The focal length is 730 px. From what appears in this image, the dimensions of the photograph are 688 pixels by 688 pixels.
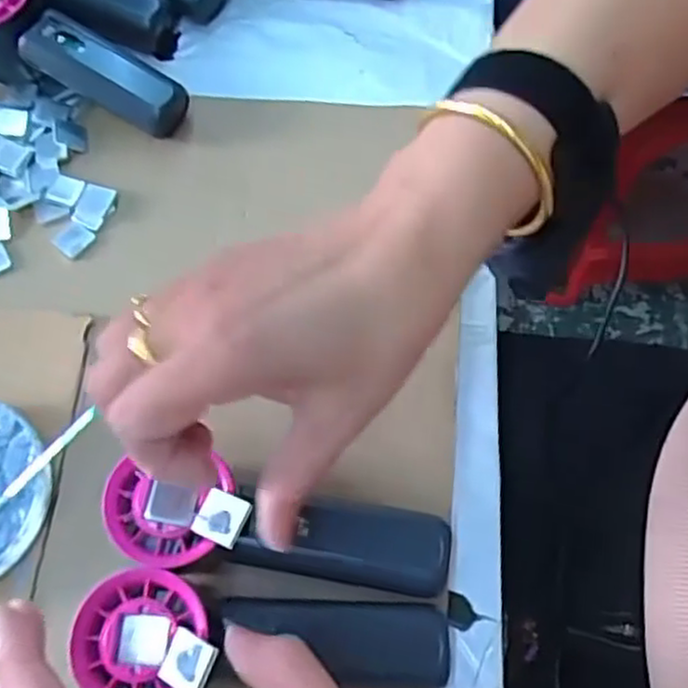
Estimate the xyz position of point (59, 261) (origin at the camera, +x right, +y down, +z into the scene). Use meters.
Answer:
(-0.171, -0.049, 0.436)

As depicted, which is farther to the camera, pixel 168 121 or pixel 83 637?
pixel 168 121

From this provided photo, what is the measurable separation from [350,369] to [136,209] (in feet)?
0.814

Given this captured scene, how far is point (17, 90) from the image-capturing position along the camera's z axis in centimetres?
48.3

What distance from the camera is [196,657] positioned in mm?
292

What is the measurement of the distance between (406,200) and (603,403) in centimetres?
35.2

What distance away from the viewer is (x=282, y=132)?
47.4cm

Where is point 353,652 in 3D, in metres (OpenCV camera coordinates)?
(0.004, 0.134, 0.318)

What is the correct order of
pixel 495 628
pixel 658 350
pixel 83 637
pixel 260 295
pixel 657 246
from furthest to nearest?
pixel 657 246, pixel 658 350, pixel 495 628, pixel 83 637, pixel 260 295

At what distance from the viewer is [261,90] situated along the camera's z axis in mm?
485

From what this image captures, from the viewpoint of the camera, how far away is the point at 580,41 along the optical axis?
12.58 inches

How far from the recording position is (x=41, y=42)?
44.9 cm

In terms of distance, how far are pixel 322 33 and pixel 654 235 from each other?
1024 mm

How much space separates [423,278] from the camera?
257mm

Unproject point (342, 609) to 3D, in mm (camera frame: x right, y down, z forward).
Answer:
(-1, 118, 326)

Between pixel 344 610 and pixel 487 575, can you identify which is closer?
pixel 344 610

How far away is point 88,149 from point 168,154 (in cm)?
5.3

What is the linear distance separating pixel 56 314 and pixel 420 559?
248 millimetres

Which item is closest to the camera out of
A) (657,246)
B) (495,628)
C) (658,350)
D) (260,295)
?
(260,295)

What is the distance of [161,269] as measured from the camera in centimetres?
43.4

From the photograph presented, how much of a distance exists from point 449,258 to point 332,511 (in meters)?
0.144

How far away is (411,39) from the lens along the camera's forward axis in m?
0.495
